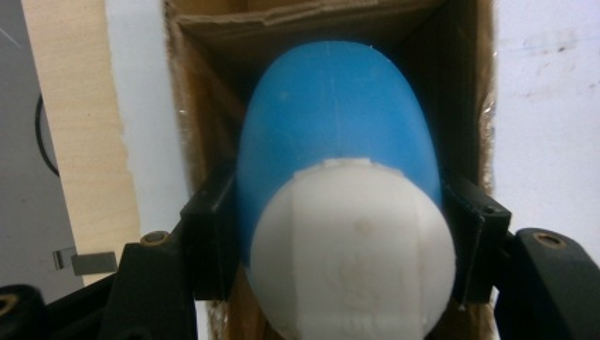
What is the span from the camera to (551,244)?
64mm

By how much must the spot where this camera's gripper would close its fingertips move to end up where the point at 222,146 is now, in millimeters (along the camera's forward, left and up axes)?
(11, 41, 17)

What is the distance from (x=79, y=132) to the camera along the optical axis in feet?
0.961

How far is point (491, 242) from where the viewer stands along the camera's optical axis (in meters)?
0.069

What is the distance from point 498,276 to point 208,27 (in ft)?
0.347

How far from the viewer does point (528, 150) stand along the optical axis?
0.833ft

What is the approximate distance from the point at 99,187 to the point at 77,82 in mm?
101

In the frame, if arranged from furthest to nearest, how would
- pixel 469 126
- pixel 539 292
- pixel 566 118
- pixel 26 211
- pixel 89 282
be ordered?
pixel 26 211 > pixel 89 282 > pixel 566 118 > pixel 469 126 > pixel 539 292

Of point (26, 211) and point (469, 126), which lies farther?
point (26, 211)

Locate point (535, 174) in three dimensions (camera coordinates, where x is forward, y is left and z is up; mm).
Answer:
(256, -198, -4)

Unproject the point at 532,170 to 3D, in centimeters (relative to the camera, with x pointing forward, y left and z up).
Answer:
(25.6, -19.5, 0.0)

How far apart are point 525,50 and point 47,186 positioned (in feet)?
4.330

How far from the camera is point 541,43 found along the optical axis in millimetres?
243

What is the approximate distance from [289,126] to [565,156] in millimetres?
289

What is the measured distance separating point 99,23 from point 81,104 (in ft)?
0.249

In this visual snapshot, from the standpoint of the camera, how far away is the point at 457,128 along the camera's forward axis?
10.9 cm

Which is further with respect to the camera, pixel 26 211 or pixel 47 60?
pixel 26 211

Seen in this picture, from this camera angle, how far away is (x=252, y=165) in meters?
0.073

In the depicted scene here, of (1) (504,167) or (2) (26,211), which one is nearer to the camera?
(1) (504,167)

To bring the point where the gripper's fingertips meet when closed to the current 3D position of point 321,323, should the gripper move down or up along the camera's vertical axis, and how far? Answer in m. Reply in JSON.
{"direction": "down", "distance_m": 0.018}

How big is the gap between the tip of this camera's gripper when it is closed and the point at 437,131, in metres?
0.053

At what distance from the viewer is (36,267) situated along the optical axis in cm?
108.7

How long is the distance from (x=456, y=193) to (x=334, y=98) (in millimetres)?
39

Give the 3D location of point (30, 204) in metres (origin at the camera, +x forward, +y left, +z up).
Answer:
(1.053, 0.933, -0.119)

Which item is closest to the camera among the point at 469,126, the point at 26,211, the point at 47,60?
the point at 469,126

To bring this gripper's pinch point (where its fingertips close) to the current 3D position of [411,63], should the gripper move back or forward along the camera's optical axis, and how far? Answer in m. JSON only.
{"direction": "forward", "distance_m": 0.026}

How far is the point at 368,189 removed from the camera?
0.184 feet
